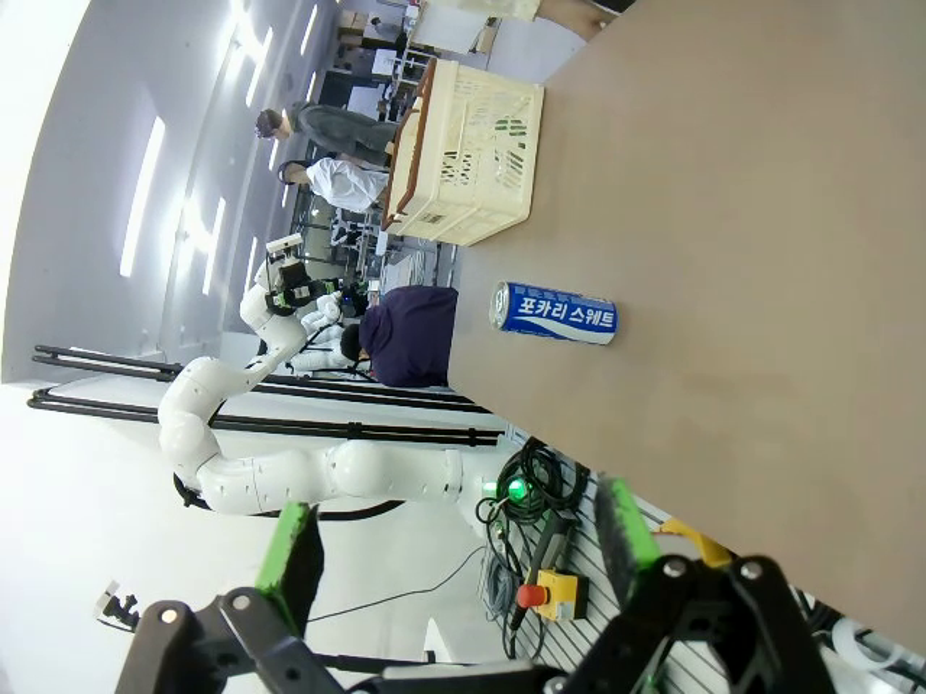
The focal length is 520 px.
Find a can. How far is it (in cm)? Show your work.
Pixel: (556, 314)
Opposite edges: (492, 304), (618, 323)
Span in pixels = √((618 - 492)² + (323 - 304)²) = 127 px
True span ≈ 13.7 cm
Distance = focal length × true span / span in pixels = 520 × 13.7 / 127 = 56.1 cm
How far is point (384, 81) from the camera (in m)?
4.949
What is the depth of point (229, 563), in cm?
137.4
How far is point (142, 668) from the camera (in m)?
0.075
